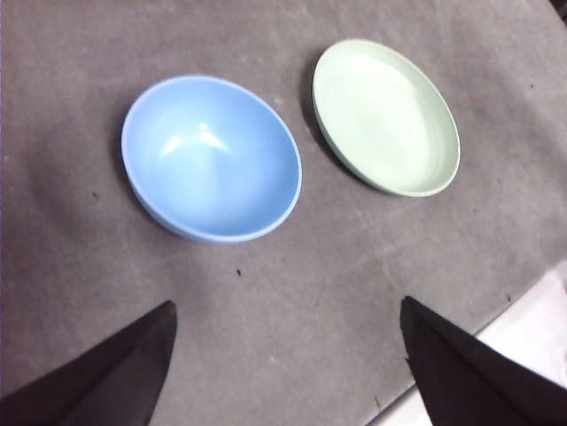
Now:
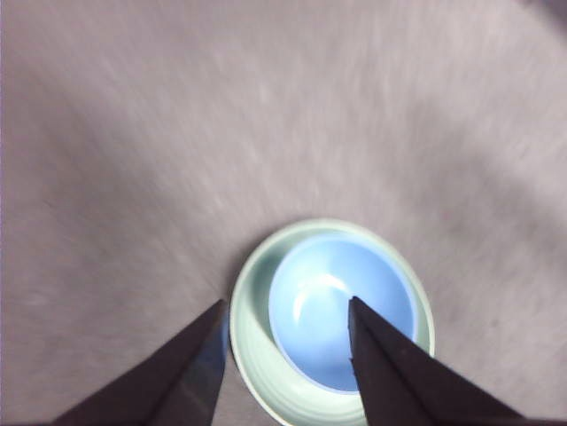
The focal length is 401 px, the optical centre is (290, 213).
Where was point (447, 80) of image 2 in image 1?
[484, 14]
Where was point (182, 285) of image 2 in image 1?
[271, 54]
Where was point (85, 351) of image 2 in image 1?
[191, 62]
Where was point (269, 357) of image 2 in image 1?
[334, 127]
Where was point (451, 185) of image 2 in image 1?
[479, 82]
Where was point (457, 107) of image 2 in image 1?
[489, 34]
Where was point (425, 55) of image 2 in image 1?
out of view
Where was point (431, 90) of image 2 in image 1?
[472, 15]
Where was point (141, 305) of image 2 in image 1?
[238, 52]
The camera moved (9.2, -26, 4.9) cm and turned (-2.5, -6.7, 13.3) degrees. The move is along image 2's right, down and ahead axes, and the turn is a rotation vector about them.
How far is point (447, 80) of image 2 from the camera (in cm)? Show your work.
In image 1: (484, 14)
Lens distortion: small
With the camera's turn undone = (484, 14) rotated by (2.5, 6.7, -13.3) degrees = (492, -70)
Disparity in y = -70 - 80 = -150 px
Pixels from centre = -70 - 213 = -283 px
Depth = (focal length × move down - pixels from centre × move ahead) / disparity = (401 × (-26) - (-283) × 4.9) / (-150) = (-10426 - (-1386.7)) / (-150) = -9039.3 / (-150) = 60.3 cm
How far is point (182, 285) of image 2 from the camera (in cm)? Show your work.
In image 1: (271, 54)
Lens distortion: small
With the camera's turn undone = (271, 54) rotated by (2.5, 6.7, -13.3) degrees = (279, 38)
Disparity in y = 38 - 285 = -247 px
Pixels from centre = 38 - 213 = -175 px
Depth = (focal length × move down - pixels from centre × move ahead) / disparity = (401 × (-26) - (-175) × 4.9) / (-247) = (-10426 - (-857.5)) / (-247) = -9568.5 / (-247) = 38.7 cm
